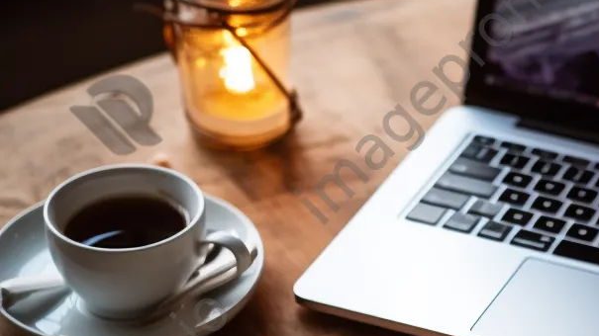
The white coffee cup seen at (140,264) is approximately 3.1 in in width.
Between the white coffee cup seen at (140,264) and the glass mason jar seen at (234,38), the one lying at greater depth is the glass mason jar.
